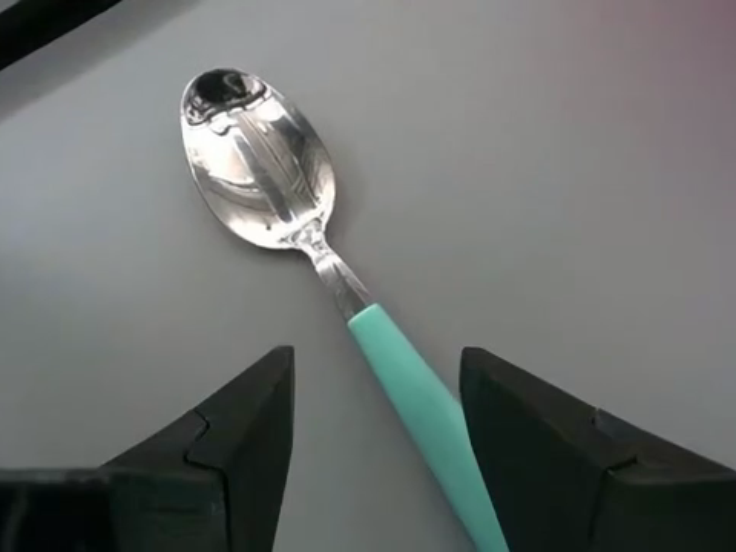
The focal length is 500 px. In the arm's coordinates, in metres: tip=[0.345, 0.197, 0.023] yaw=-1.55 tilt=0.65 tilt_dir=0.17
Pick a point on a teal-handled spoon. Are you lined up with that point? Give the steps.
Teal-handled spoon: pixel (414, 390)
Going straight down, the gripper lands at: (381, 374)
Offset right in the picture ~ 0.008 m
Offset up in the picture ~ -0.004 m
Picture right, in the arm's axes = (cos(yaw), sin(yaw)) = (cos(-1.55), sin(-1.55)) = (0.021, -1.000)
Picture up, in the arm's axes = (-sin(yaw), cos(yaw)) = (1.000, 0.021)
Move = offset right * picture right + offset up * picture up = 0.008 * (0.021, -1.000) + (-0.004) * (1.000, 0.021) = (-0.004, -0.008) m
New position = tip + move = (0.345, 0.197) + (-0.004, -0.008) = (0.341, 0.189) m
Distance to move = sqrt((-0.004)**2 + (-0.008)**2) = 0.009 m
Lined up (within 0.02 m)? 0.009 < 0.02, so yes
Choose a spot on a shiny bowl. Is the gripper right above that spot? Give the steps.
Shiny bowl: pixel (256, 151)
Going straight down, the gripper lands at: (381, 374)
Offset right in the picture ~ -0.034 m
Offset up in the picture ~ 0.064 m
Picture right, in the arm's axes = (cos(yaw), sin(yaw)) = (cos(-1.55), sin(-1.55)) = (0.021, -1.000)
Picture up, in the arm's axes = (-sin(yaw), cos(yaw)) = (1.000, 0.021)
Move = offset right * picture right + offset up * picture up = -0.034 * (0.021, -1.000) + 0.064 * (1.000, 0.021) = (0.063, 0.035) m
New position = tip + move = (0.345, 0.197) + (0.063, 0.035) = (0.408, 0.232) m
Distance to move = sqrt(0.063**2 + 0.035**2) = 0.072 m
Lined up (within 0.02 m)? 0.072 >= 0.02, so no
